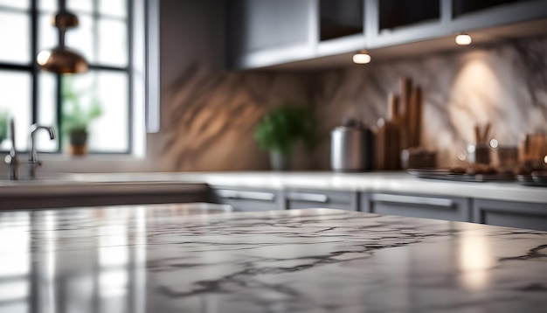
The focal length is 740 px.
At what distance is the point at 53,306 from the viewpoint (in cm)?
60

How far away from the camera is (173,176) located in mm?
3768

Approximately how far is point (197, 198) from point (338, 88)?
3.98 feet

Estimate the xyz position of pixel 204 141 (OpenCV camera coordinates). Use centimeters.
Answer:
(-40, -9, 428)

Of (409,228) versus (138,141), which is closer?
(409,228)

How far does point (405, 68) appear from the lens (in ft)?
12.6

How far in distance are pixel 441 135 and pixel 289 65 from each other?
910 mm

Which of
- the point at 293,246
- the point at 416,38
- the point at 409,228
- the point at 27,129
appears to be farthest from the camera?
the point at 27,129

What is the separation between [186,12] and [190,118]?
0.60 m

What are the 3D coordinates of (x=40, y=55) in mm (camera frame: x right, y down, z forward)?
(-1046, -453, 3326)

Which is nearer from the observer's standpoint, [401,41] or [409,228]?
[409,228]

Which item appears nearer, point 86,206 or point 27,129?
point 86,206

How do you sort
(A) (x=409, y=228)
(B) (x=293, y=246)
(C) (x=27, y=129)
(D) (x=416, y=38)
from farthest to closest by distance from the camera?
(C) (x=27, y=129) > (D) (x=416, y=38) > (A) (x=409, y=228) > (B) (x=293, y=246)

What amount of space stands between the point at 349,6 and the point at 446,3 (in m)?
0.69

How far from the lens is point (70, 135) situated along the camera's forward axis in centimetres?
394

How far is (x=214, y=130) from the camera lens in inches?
169

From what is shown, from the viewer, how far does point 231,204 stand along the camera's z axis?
3.45 metres

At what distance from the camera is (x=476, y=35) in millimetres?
3004

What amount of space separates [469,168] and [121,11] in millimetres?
2428

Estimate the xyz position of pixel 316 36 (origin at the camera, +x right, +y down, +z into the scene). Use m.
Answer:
(0.21, -0.58, 3.55)

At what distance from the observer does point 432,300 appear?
24.2 inches

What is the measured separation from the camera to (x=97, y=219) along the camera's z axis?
53.5 inches

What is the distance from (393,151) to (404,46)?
71 centimetres
